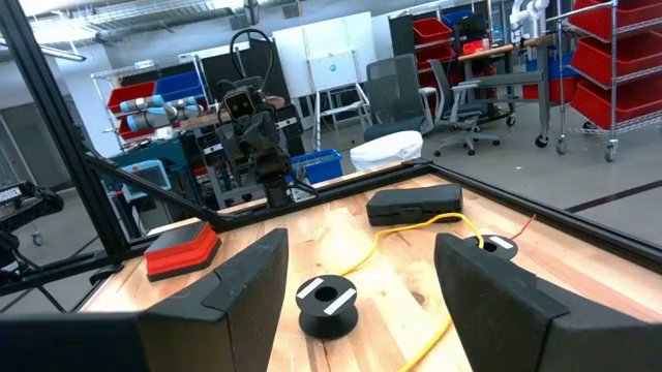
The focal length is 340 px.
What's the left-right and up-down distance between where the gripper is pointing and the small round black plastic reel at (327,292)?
left: 18 mm; down: 189 mm

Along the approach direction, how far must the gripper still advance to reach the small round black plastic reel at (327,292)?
approx. 217 mm

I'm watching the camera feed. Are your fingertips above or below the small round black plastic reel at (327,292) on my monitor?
above

